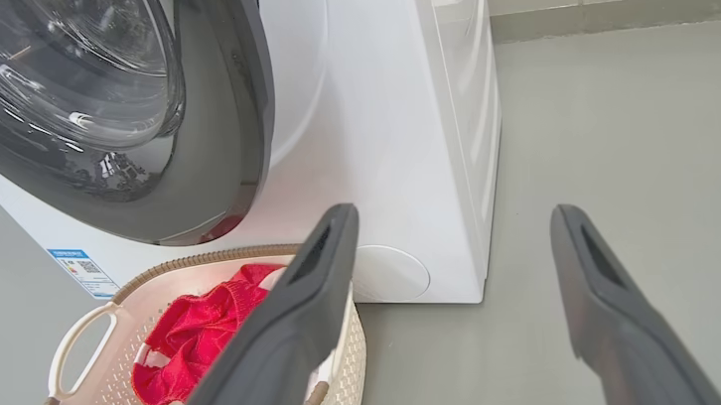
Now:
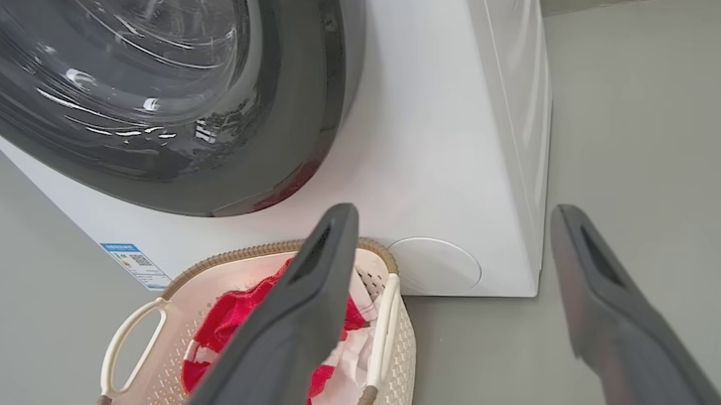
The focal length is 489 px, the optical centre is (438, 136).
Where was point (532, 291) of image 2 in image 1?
[478, 298]
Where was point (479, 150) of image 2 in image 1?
[429, 162]
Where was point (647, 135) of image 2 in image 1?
[586, 157]
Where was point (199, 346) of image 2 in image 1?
[150, 350]
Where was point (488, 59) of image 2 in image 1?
[439, 79]
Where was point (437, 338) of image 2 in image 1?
[387, 343]
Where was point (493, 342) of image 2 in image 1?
[438, 347]
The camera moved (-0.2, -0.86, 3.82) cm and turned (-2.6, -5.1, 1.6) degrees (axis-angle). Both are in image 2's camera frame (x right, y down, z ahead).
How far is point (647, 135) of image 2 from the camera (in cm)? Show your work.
Same point in image 1: (586, 157)
Lens distortion: small
Corrected for the turn = (586, 157) rotated by (2.6, 5.1, -1.6) degrees = (635, 130)
Parallax in x = 635 - 647 = -12 px
Pixels from centre = 635 - 438 = 197 px
Depth = (focal length × move right - pixels from centre × move ahead) / parallax = (489 × (-0.2) - 197 × 3.82) / (-12) = (-97.8 - 752.54) / (-12) = -850.34 / (-12) = 70.9 cm
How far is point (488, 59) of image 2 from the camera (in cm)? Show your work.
Same point in image 1: (439, 79)
Lens distortion: small
Corrected for the turn = (439, 79) rotated by (2.6, 5.1, -1.6) degrees = (481, 55)
Parallax in x = 481 - 488 = -7 px, too small to triangulate
Depth by eye ≈ 38.0 cm
